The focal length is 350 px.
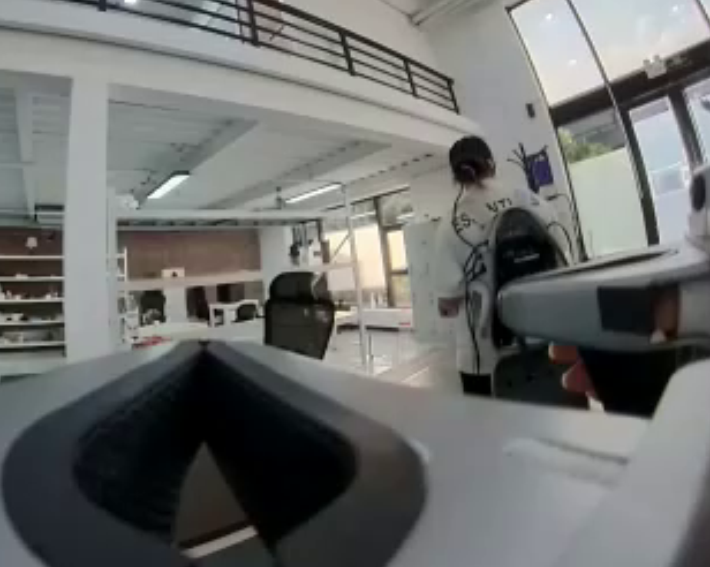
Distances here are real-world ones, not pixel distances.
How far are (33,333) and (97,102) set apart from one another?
200.04 inches

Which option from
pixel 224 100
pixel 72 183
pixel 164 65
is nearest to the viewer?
pixel 72 183

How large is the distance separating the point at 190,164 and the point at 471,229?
3.183 metres

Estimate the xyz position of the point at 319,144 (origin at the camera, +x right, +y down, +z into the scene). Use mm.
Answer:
(-342, -1596, 3892)

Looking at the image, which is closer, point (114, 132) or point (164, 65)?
point (164, 65)

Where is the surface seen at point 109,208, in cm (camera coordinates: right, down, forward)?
(-124.1, -33.8, 146.1)

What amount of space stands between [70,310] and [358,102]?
2.810m

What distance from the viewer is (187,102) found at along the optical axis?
1790mm

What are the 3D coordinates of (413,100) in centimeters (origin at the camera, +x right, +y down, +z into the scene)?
(74.3, -188.1, 357.6)

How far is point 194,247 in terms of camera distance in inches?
235.44

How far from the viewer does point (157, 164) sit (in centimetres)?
342.4

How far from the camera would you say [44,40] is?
39.00 inches

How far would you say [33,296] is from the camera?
4.061 m

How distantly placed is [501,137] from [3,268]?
787.9cm

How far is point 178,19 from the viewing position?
1.799 m

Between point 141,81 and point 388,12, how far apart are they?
442.3 centimetres

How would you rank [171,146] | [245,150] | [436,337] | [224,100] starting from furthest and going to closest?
[436,337] → [245,150] → [171,146] → [224,100]

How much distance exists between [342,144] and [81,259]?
11.179ft

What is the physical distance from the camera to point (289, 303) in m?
1.913

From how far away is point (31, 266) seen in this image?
3.986 m

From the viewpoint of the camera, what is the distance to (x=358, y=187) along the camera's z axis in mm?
6337

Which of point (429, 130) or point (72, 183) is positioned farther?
point (429, 130)
